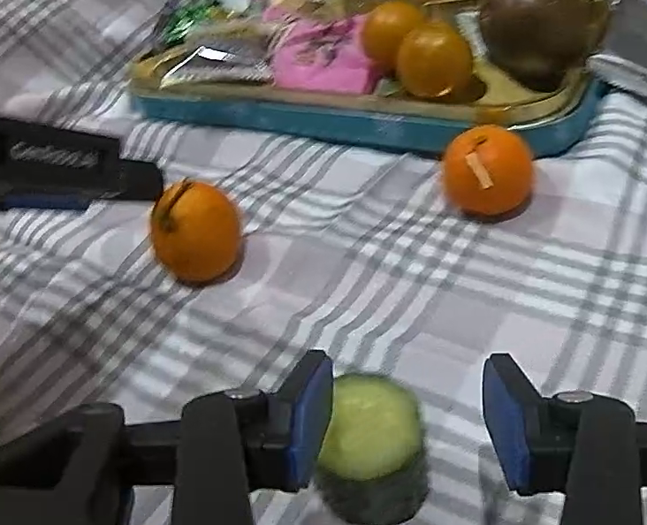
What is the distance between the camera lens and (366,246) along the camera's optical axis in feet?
0.939

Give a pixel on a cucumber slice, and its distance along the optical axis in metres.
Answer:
[374, 452], 0.167 metres

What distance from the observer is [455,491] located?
0.189 m

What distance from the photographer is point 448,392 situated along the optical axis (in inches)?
8.62

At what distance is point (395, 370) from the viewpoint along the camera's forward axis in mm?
230

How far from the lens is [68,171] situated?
19.6 centimetres

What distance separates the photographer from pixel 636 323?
0.223 meters

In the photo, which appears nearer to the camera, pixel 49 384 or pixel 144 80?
pixel 49 384

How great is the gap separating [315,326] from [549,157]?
0.476ft

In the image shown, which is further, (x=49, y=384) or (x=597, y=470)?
(x=49, y=384)

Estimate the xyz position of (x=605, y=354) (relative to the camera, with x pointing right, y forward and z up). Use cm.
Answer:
(9.8, 21.7, -3.4)

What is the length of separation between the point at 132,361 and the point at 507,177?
175 millimetres

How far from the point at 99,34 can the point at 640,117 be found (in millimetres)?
380

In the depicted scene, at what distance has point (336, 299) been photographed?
26.5 centimetres

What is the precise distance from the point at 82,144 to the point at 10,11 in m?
0.303

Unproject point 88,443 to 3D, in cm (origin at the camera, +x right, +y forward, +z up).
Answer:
(-3.2, 8.3, -2.4)

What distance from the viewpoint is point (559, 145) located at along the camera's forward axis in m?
0.302

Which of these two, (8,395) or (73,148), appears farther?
(8,395)
